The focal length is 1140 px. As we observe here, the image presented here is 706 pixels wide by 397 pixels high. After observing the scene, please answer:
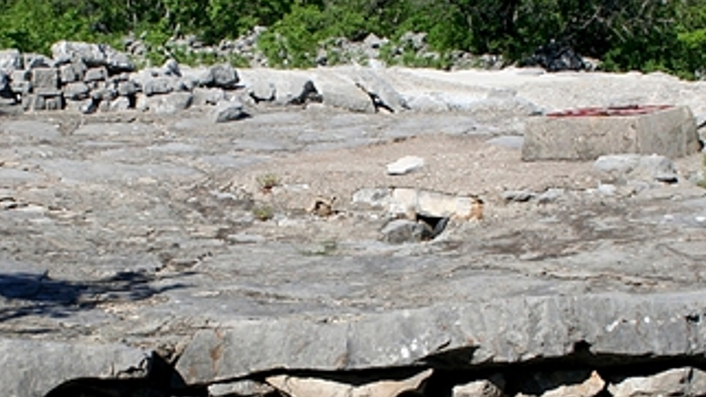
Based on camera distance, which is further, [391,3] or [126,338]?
[391,3]

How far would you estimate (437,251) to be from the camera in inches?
198

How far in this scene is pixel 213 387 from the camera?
3253 mm

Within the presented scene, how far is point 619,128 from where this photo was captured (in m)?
7.26

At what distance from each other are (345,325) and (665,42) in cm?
1783

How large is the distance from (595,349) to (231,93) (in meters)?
8.14

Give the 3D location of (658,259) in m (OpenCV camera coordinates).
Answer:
(1.14, 0.23, 4.43)

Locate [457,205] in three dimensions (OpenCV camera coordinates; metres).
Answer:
(0.56, 0.03, 6.24)

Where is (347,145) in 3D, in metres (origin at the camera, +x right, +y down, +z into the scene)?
(-0.04, -0.40, 8.75)

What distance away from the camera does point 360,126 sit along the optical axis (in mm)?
9727

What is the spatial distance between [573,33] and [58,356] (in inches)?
706

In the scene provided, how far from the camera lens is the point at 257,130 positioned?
9578 mm

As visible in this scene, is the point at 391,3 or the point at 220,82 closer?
the point at 220,82

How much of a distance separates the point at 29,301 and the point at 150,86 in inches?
280

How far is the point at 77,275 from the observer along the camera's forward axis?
4.64m

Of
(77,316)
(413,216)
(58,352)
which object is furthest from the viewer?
(413,216)

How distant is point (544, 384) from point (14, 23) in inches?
488

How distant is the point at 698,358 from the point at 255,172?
4.51 m

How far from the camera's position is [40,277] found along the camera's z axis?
4.53 m

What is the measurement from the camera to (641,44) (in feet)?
65.7

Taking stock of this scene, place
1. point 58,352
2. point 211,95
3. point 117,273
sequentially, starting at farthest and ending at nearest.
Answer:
point 211,95
point 117,273
point 58,352

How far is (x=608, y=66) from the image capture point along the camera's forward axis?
1949cm

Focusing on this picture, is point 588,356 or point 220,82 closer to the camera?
point 588,356
